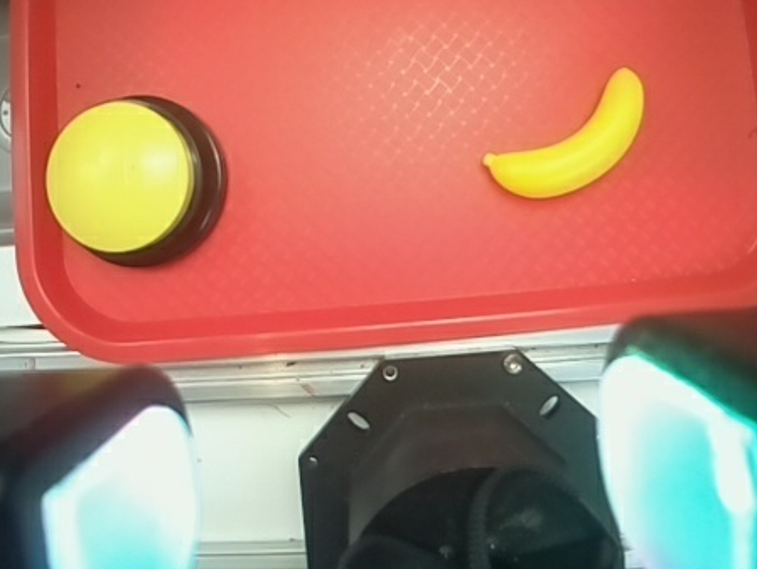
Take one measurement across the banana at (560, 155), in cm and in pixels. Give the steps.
True size ≈ 8.6 cm
Edge pixels: (508, 190), (645, 100)
Apparent size = √((645 - 508)² + (190 - 100)²) = 164 px
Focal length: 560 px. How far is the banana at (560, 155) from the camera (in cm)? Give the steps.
Depth = focal length × true size / apparent size = 560 × 8.6 / 164 = 29.4 cm
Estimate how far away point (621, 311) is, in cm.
27.9
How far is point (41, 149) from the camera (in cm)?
28.7
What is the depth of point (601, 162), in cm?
28.4
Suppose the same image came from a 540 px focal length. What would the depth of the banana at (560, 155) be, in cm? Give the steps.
Depth = focal length × true size / apparent size = 540 × 8.6 / 164 = 28.3 cm
